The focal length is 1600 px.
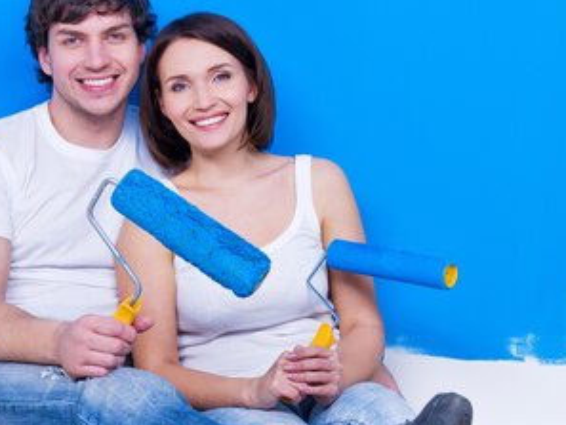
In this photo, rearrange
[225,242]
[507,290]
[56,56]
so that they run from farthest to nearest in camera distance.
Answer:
[507,290]
[56,56]
[225,242]

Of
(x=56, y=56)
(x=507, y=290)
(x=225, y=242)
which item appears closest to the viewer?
(x=225, y=242)

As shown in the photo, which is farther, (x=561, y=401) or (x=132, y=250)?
(x=561, y=401)

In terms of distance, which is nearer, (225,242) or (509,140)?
(225,242)

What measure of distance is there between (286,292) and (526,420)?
783 millimetres

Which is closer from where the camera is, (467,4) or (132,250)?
(132,250)

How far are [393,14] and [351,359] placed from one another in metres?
0.79

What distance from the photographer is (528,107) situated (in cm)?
286

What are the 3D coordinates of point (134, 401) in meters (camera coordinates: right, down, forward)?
(-0.18, 0.23, 1.99)

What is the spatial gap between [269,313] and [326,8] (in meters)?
0.73

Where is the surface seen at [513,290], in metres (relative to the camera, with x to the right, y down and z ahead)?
(0.42, 0.14, 2.88)

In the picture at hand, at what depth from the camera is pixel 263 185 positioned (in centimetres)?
240

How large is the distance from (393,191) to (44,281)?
27.7 inches

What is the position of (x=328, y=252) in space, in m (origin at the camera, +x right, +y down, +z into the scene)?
(0.06, 0.06, 2.20)

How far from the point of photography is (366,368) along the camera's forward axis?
2.30m

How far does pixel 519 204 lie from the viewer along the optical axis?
113 inches

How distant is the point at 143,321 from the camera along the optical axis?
219 cm

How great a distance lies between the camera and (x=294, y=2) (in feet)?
9.34

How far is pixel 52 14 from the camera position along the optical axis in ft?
8.03

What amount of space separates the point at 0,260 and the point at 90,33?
37 centimetres

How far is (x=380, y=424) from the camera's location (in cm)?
210

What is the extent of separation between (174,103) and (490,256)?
786 millimetres

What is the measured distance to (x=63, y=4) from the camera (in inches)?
96.0
